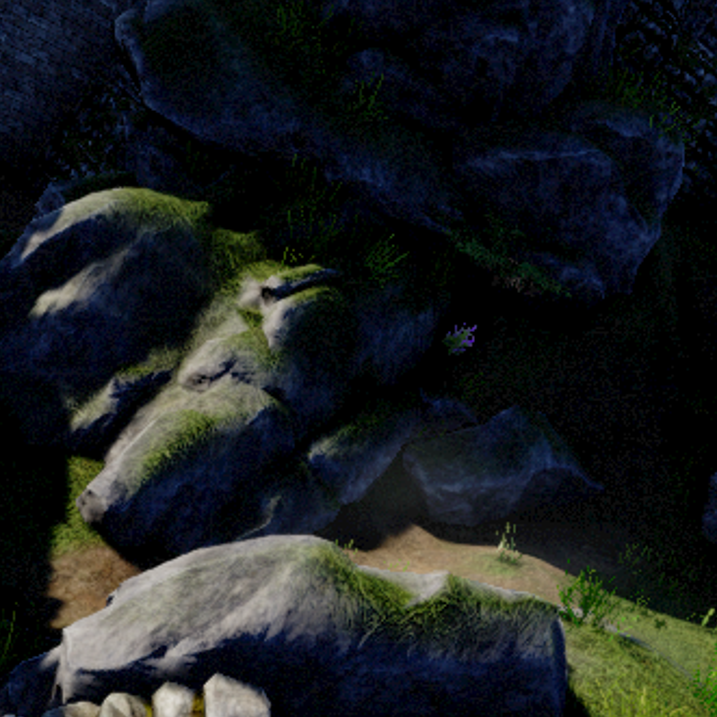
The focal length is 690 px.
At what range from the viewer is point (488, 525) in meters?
10.7

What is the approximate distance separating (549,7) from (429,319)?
5524 millimetres

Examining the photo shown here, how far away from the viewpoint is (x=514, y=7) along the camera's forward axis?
37.3 ft

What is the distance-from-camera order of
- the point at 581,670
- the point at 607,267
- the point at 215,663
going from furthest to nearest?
the point at 607,267 > the point at 581,670 > the point at 215,663

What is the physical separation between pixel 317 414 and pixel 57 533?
11.3 feet

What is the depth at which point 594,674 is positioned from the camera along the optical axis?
252 inches

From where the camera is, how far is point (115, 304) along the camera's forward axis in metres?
8.61

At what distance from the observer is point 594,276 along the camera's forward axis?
12.5 metres

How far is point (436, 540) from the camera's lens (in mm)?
10151

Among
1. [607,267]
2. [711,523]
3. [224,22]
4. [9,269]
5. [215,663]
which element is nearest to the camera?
[215,663]

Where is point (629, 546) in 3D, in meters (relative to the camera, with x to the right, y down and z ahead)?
(4.40, 3.07, 11.05)

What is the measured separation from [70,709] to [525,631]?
3.24 m

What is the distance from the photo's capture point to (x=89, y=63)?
1385 cm

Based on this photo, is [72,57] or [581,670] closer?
[581,670]

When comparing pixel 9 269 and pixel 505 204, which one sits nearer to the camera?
pixel 9 269

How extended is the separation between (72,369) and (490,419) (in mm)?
6109

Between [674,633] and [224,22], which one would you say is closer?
[674,633]

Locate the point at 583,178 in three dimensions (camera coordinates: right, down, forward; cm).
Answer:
(390, -307, 1194)

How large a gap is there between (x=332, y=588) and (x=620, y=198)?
10.1 m

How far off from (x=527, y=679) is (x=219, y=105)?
329 inches

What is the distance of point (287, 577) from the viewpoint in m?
4.60

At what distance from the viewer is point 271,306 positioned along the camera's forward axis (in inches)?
359

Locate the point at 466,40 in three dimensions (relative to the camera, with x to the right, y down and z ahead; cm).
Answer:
(177, -514, 1133)
